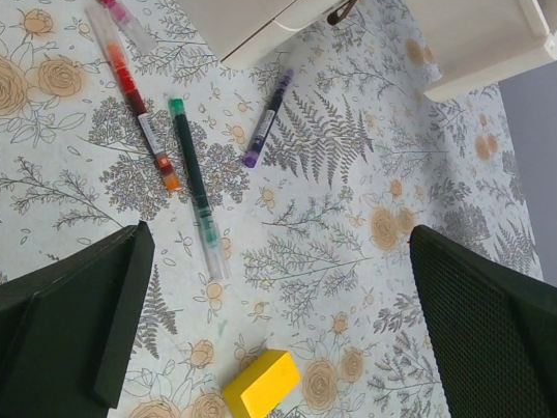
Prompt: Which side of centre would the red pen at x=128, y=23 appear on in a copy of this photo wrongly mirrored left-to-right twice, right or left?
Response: left

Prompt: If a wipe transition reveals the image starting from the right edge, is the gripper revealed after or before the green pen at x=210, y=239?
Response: before

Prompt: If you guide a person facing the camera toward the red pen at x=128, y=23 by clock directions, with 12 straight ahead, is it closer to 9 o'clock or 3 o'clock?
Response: 3 o'clock

